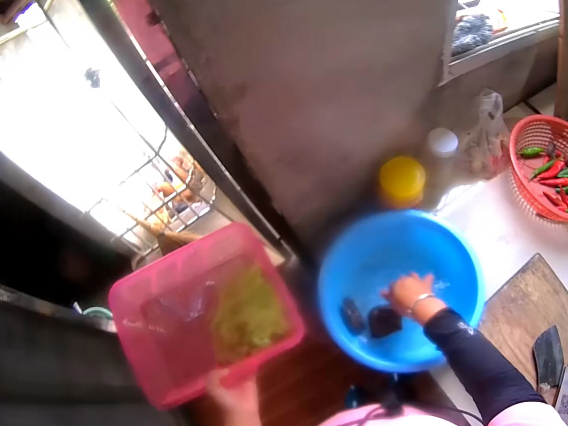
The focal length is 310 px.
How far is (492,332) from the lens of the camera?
48.9cm

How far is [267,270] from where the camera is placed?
539 millimetres

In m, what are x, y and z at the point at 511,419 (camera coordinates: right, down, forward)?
(0.212, 0.211, 0.189)

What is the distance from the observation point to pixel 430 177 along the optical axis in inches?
24.88

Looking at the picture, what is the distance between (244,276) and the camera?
54.4 centimetres

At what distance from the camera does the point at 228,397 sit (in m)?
0.39

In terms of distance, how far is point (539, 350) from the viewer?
1.404 ft

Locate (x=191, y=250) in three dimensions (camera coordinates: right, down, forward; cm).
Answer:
(-17.0, 6.5, 53.5)

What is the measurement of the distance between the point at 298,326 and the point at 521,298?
479 mm

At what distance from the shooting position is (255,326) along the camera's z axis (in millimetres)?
494

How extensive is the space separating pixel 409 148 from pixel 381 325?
39.5cm

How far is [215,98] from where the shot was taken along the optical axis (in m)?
0.34

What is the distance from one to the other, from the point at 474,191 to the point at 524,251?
0.678ft

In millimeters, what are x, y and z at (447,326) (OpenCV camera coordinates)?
(231, 168, 378)

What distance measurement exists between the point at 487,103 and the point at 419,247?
1.255ft

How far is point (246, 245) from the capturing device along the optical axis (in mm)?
552
